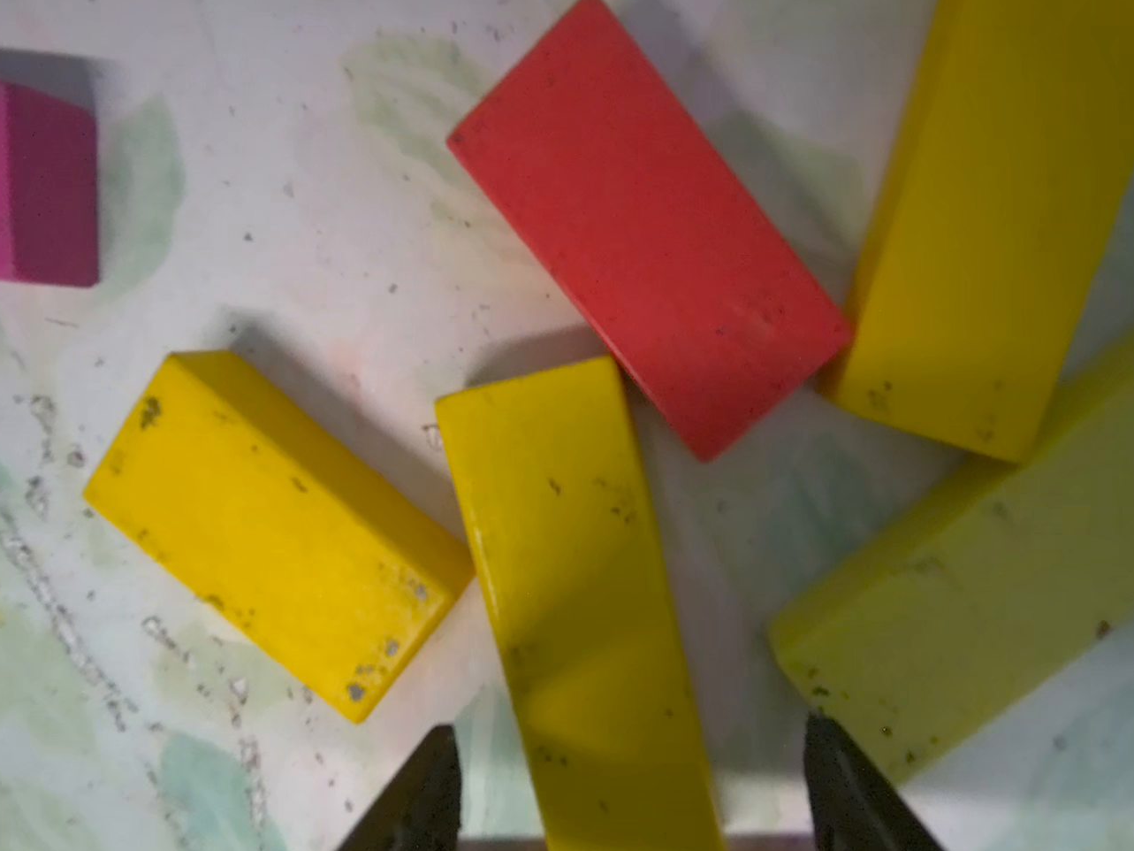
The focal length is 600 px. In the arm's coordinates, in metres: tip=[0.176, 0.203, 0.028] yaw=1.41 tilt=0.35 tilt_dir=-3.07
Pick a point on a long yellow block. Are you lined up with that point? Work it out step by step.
Long yellow block: pixel (578, 618)
Spot straight below the gripper: (618, 726)
Offset right in the image ≈ -0.006 m
Offset up in the image ≈ 0.017 m
Image right, in the arm's axes = (cos(yaw), sin(yaw)) = (cos(1.41), sin(1.41)) = (0.160, 0.987)
Image up, in the arm's axes = (-sin(yaw), cos(yaw)) = (-0.987, 0.160)
Move = offset right × image right + offset up × image up = -0.006 × (0.160, 0.987) + 0.017 × (-0.987, 0.160) = (-0.018, -0.003) m
New position = tip + move = (0.176, 0.203) + (-0.018, -0.003) = (0.158, 0.200) m
Length of the move = √((-0.018)² + (-0.003)²) = 0.018 m
Lined up (within 0.02 m)? 0.018 < 0.02, so yes
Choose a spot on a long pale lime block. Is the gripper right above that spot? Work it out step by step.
Long pale lime block: pixel (1067, 517)
Spot straight below the gripper: (618, 726)
Offset right in the image ≈ 0.067 m
Offset up in the image ≈ 0.035 m
Image right, in the arm's axes = (cos(yaw), sin(yaw)) = (cos(1.41), sin(1.41)) = (0.160, 0.987)
Image up, in the arm's axes = (-sin(yaw), cos(yaw)) = (-0.987, 0.160)
Move = offset right × image right + offset up × image up = 0.067 × (0.160, 0.987) + 0.035 × (-0.987, 0.160) = (-0.024, 0.072) m
New position = tip + move = (0.176, 0.203) + (-0.024, 0.072) = (0.152, 0.275) m
Length of the move = √((-0.024)² + 0.072²) = 0.076 m
Lined up (within 0.02 m)? 0.076 ≥ 0.02, so no
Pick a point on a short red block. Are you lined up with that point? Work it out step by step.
Short red block: pixel (646, 223)
Spot straight below the gripper: (618, 726)
Offset right in the image ≈ 0.004 m
Offset up in the image ≈ 0.075 m
Image right, in the arm's axes = (cos(yaw), sin(yaw)) = (cos(1.41), sin(1.41)) = (0.160, 0.987)
Image up, in the arm's axes = (-sin(yaw), cos(yaw)) = (-0.987, 0.160)
Move = offset right × image right + offset up × image up = 0.004 × (0.160, 0.987) + 0.075 × (-0.987, 0.160) = (-0.073, 0.016) m
New position = tip + move = (0.176, 0.203) + (-0.073, 0.016) = (0.103, 0.219) m
Length of the move = √((-0.073)² + 0.016²) = 0.075 m
Lined up (within 0.02 m)? 0.075 ≥ 0.02, so no
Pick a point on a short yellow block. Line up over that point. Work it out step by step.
Short yellow block: pixel (276, 531)
Spot straight below the gripper: (618, 726)
Offset right in the image ≈ -0.055 m
Offset up in the image ≈ 0.030 m
Image right, in the arm's axes = (cos(yaw), sin(yaw)) = (cos(1.41), sin(1.41)) = (0.160, 0.987)
Image up, in the arm's axes = (-sin(yaw), cos(yaw)) = (-0.987, 0.160)
Move = offset right × image right + offset up × image up = -0.055 × (0.160, 0.987) + 0.030 × (-0.987, 0.160) = (-0.038, -0.049) m
New position = tip + move = (0.176, 0.203) + (-0.038, -0.049) = (0.138, 0.154) m
Length of the move = √((-0.038)² + (-0.049)²) = 0.062 m
Lined up before the move (within 0.02 m)? 0.062 ≥ 0.02, so no
